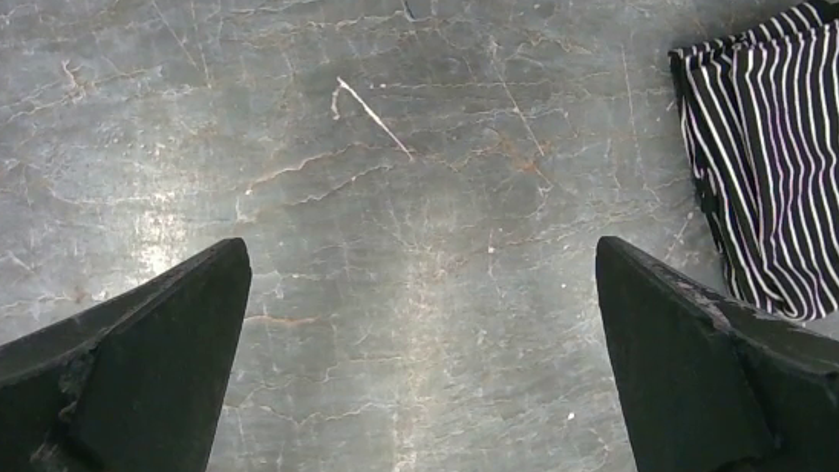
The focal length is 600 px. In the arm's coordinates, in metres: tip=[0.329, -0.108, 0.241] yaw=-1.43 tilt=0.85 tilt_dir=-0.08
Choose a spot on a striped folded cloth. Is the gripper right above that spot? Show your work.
Striped folded cloth: pixel (803, 175)
Where the gripper would land: (334, 185)
Offset right in the picture ≈ 0.310 m
Offset up in the picture ≈ 0.002 m
Picture right, in the arm's axes = (cos(yaw), sin(yaw)) = (cos(-1.43), sin(-1.43)) = (0.140, -0.990)
Picture up, in the arm's axes = (-sin(yaw), cos(yaw)) = (0.990, 0.140)
Move = offset right · picture right + offset up · picture up = 0.310 · (0.140, -0.990) + 0.002 · (0.990, 0.140) = (0.045, -0.307) m
Goal = tip + move = (0.329, -0.108) + (0.045, -0.307) = (0.374, -0.415) m
Distance to move = √(0.045² + (-0.307)²) = 0.310 m
Lined up (within 0.02 m)? 0.310 ≥ 0.02, so no
